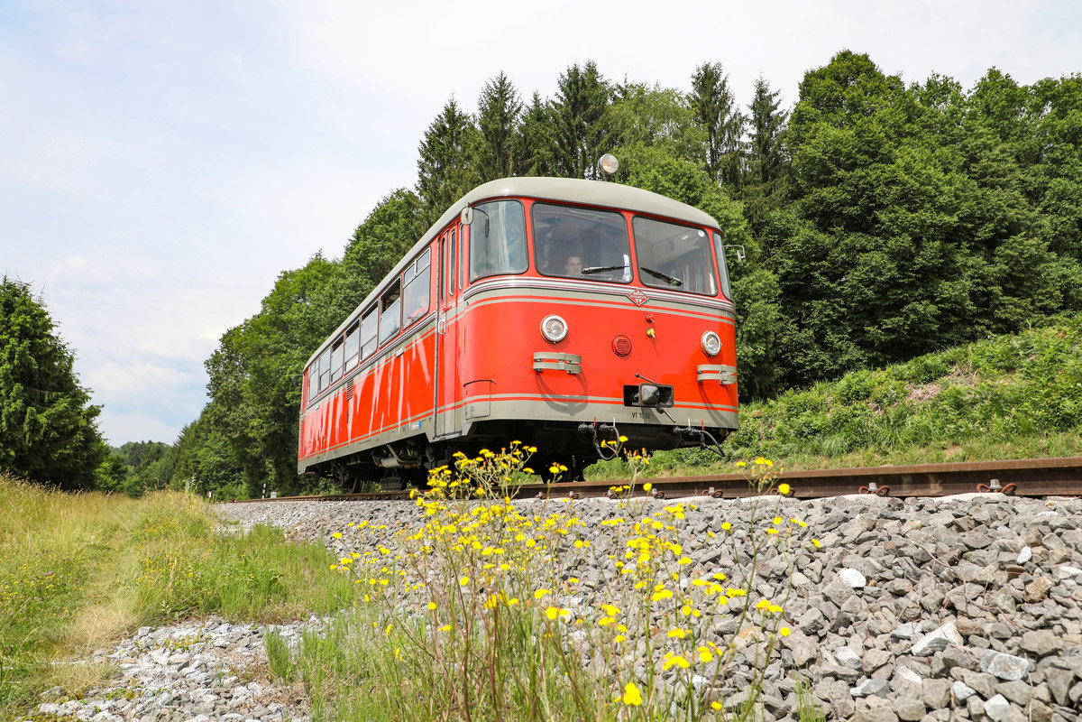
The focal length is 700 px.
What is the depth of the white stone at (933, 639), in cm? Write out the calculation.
Opposite edges: (911, 651), (960, 634)
True span ≈ 18.3 cm
Apparent span = √((960 - 911)² + (651 - 634)²) = 52 px
Distance from the camera = focal length × true span / apparent span = 700 × 18.3 / 52 = 246.3 cm
